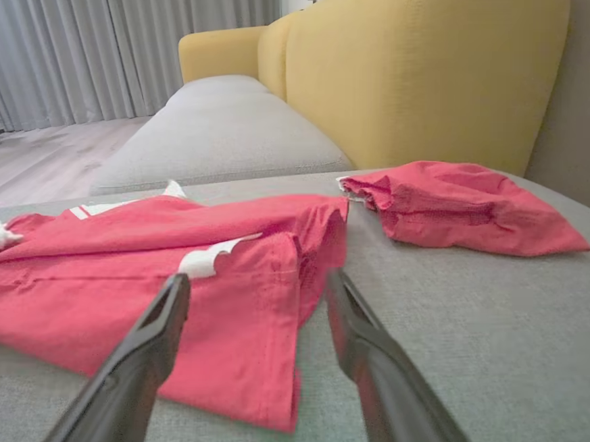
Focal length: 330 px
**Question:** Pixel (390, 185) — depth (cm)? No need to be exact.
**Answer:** Roughly 29 centimetres from the viewpoint.

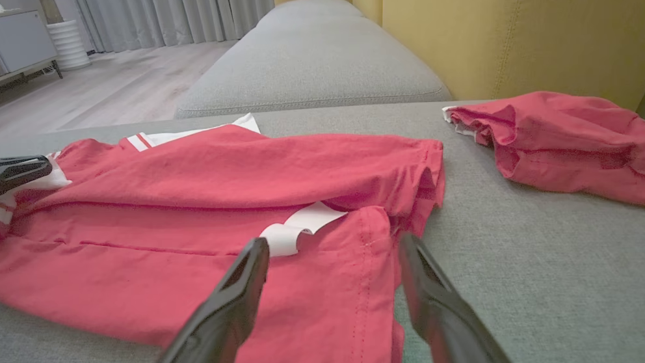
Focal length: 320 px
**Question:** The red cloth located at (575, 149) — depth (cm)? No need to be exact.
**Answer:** Roughly 22 centimetres from the viewpoint.

